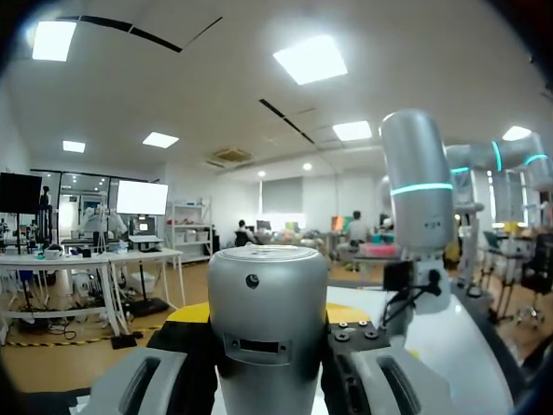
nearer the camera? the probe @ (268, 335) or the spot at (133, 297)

probe @ (268, 335)

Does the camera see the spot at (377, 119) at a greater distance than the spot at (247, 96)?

Yes.

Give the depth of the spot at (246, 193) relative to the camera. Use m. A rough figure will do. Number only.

6.2

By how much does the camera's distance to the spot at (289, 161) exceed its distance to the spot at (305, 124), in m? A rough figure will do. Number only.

1.6

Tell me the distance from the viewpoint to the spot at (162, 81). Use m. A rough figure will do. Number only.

1.7

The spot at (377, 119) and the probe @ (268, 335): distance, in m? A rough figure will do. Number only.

3.4

